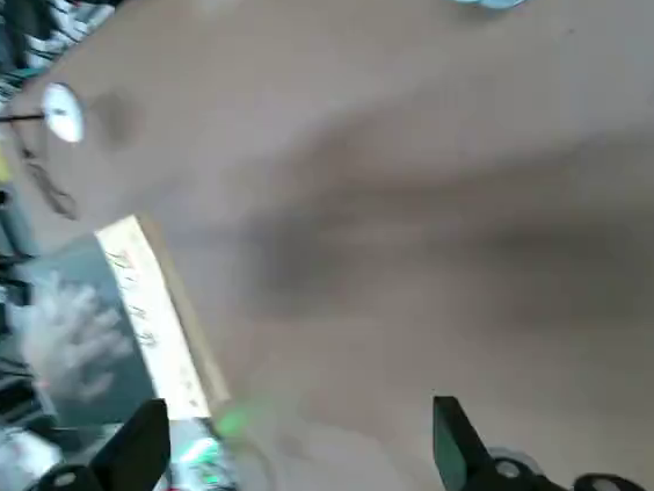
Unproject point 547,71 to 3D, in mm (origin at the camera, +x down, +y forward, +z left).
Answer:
(-180, 457, -228)

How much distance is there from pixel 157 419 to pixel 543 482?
10.6 cm

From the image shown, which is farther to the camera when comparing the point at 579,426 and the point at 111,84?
the point at 111,84

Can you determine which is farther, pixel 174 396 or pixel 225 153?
pixel 225 153

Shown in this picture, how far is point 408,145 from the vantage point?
57.9 centimetres

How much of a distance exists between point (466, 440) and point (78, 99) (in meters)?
1.204

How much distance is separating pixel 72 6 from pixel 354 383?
3.176 feet

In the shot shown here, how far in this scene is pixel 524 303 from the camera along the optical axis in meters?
0.548

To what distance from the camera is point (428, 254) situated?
610 millimetres

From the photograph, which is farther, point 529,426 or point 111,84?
point 111,84

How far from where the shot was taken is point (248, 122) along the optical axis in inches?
29.14

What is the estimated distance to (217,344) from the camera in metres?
1.006

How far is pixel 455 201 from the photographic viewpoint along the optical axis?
1.847 ft

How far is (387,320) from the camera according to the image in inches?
27.06

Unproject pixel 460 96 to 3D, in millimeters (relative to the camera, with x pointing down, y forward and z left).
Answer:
(-173, 519, -156)

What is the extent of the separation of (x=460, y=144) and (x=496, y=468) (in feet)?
1.597

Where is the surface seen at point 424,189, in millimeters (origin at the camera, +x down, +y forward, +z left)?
(-72, 582, -127)

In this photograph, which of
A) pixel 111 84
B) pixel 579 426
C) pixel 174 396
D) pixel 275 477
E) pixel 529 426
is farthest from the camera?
pixel 275 477

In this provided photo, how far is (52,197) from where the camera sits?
1.325 metres

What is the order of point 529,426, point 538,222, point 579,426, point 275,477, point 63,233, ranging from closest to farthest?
point 538,222
point 579,426
point 529,426
point 275,477
point 63,233

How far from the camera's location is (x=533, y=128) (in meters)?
0.482

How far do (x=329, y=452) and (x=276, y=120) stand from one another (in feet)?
2.067

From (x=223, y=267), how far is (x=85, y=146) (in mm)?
528
